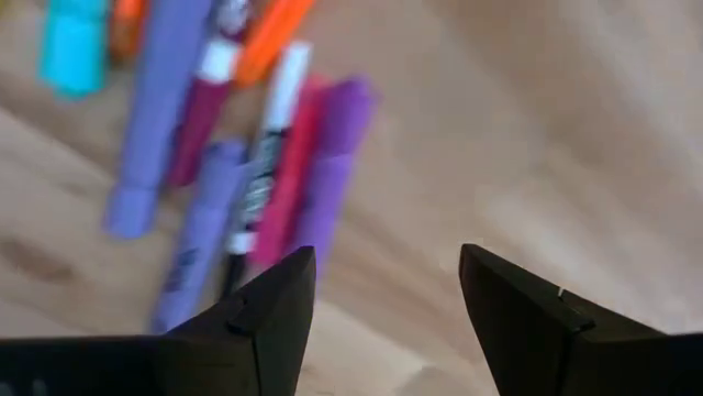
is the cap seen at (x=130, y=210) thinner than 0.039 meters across yes
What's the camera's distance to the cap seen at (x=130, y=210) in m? 0.143 meters
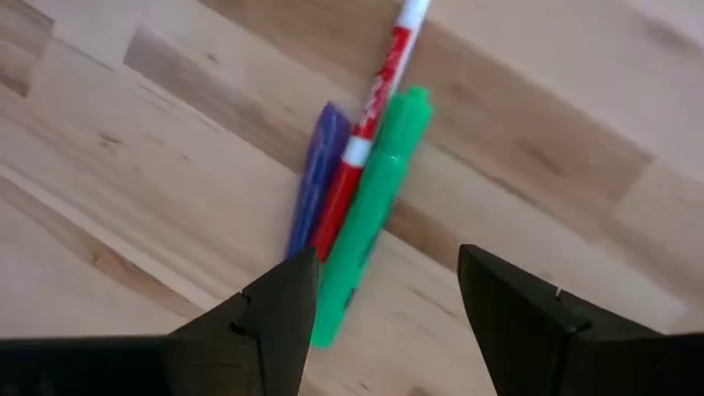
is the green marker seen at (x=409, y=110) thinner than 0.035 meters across yes
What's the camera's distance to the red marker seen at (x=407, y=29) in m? 0.147 meters
